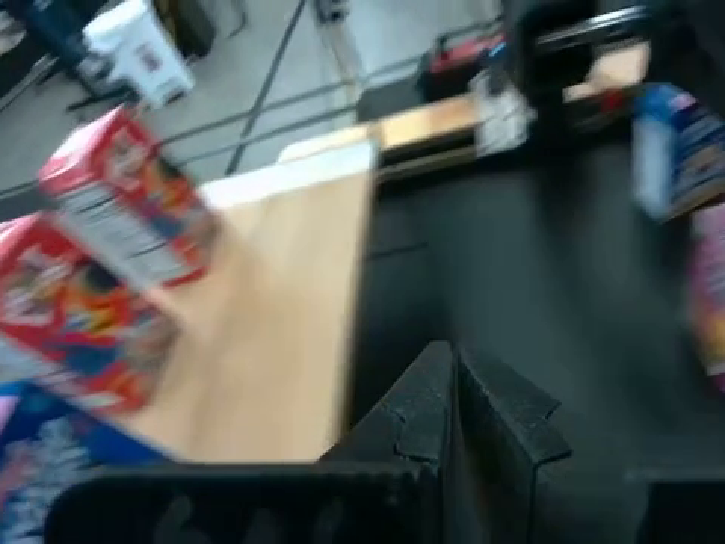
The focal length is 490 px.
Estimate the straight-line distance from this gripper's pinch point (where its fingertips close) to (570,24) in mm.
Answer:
184

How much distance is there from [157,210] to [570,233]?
1.210ft

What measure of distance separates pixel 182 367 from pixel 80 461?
139mm

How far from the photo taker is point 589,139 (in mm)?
541

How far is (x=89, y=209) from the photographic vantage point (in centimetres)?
34.7

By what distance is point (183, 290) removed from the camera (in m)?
0.40

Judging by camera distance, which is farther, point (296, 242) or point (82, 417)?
point (296, 242)

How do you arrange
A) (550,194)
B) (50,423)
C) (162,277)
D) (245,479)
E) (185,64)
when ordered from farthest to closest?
(185,64)
(550,194)
(162,277)
(50,423)
(245,479)

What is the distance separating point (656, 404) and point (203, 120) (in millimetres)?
3233

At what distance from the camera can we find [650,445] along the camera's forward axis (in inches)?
12.75

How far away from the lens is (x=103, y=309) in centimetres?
32.1

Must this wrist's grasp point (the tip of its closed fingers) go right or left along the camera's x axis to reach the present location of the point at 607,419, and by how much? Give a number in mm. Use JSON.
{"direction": "right", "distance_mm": 162}

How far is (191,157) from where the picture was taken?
2.88 m

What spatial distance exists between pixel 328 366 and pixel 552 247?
28.0 centimetres

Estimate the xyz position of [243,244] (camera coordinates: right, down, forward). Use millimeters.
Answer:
(-96, -23, 414)

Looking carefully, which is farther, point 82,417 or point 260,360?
point 260,360

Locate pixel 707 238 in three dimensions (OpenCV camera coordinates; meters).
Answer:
(0.220, -0.022, 0.291)

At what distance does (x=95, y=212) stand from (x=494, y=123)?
1.481ft

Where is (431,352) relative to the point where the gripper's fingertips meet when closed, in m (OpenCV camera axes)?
(-0.007, -0.004, -0.011)

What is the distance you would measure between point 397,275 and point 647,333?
0.25m

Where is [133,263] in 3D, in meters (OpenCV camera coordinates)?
(-0.172, -0.006, 0.386)

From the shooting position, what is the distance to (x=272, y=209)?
0.43 meters

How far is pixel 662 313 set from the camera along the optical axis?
380 millimetres

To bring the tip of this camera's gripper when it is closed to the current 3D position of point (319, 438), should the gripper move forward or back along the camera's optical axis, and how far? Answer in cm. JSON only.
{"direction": "forward", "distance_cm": 15.9}

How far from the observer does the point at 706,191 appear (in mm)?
416

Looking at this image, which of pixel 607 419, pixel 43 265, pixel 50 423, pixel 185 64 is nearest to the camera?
pixel 50 423

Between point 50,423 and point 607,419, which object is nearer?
point 50,423
